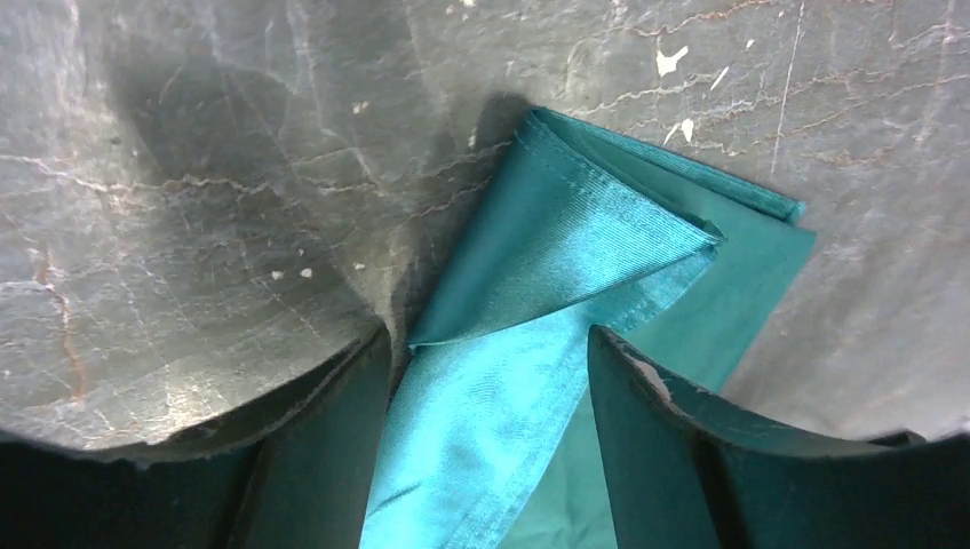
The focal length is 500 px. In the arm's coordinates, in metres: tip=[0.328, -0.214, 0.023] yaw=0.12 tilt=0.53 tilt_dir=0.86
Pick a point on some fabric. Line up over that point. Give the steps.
Fabric: at (594, 240)
Spot straight below the gripper: (486, 337)
Offset right in the image: about 0.026 m
Offset up in the image: about 0.032 m
Image right, in the arm's axes = (cos(yaw), sin(yaw)) = (cos(0.12), sin(0.12)) = (0.993, 0.120)
Image up, in the arm's axes = (-sin(yaw), cos(yaw)) = (-0.120, 0.993)
Move = offset right * image right + offset up * image up = 0.026 * (0.993, 0.120) + 0.032 * (-0.120, 0.993) = (0.022, 0.035) m
Target = tip + move = (0.328, -0.214) + (0.022, 0.035) = (0.350, -0.179) m
Distance to move = sqrt(0.022^2 + 0.035^2) = 0.041 m
Lined up to begin with (within 0.02 m)? 0.041 >= 0.02, so no
